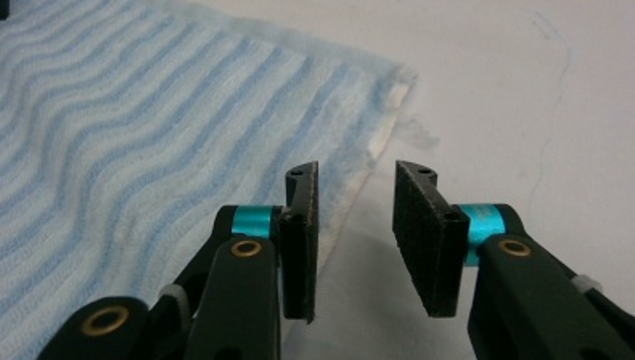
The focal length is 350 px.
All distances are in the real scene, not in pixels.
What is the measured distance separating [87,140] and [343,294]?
0.126m

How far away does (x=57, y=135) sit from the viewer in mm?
152

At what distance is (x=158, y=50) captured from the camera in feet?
0.587

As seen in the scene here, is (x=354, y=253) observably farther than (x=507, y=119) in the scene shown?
No

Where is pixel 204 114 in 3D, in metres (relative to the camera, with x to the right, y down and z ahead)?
(-0.048, -0.028, 0.149)

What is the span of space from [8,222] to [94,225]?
3.5 cm

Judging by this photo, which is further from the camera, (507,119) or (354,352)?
(507,119)

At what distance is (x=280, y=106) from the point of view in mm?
148

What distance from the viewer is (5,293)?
0.114 metres

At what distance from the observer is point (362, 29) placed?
170mm

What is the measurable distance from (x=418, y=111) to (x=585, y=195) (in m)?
0.063

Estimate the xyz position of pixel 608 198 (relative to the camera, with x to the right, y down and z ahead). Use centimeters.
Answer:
(9.3, 0.6, 11.0)

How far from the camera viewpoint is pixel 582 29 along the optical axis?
0.154 metres

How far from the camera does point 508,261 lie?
6.3cm

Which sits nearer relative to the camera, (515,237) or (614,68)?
(515,237)

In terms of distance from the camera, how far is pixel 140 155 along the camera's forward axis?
141 mm

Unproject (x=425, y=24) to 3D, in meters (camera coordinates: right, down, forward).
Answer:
(0.052, -0.075, 0.168)

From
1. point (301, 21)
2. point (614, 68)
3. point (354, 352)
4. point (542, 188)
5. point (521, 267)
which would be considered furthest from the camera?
point (301, 21)

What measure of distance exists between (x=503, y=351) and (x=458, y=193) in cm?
6.3

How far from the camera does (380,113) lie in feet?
0.459

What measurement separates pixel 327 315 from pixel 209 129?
8.8cm

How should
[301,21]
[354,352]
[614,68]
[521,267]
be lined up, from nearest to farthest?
[521,267] < [354,352] < [614,68] < [301,21]

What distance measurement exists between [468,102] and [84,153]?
158 millimetres
